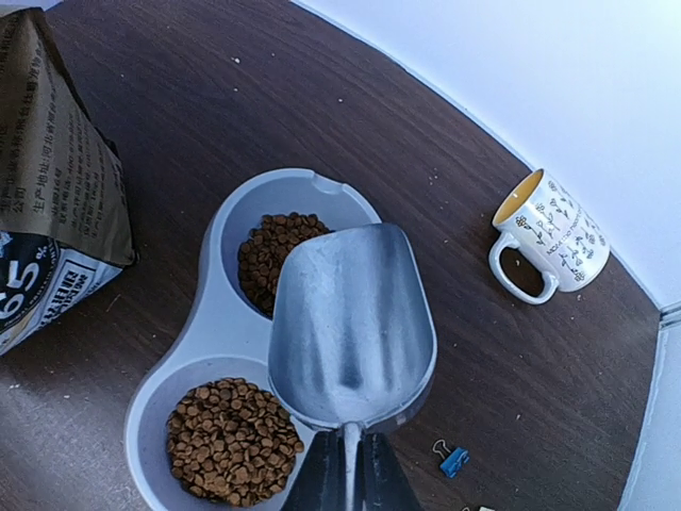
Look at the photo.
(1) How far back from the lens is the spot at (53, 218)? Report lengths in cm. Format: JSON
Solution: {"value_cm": 14.2}
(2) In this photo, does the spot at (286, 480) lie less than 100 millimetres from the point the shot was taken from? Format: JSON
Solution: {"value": false}
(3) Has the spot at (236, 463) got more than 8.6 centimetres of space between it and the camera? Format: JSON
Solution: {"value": true}
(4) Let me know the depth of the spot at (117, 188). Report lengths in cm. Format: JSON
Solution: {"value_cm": 23.3}
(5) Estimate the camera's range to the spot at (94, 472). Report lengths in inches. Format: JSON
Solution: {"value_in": 7.6}
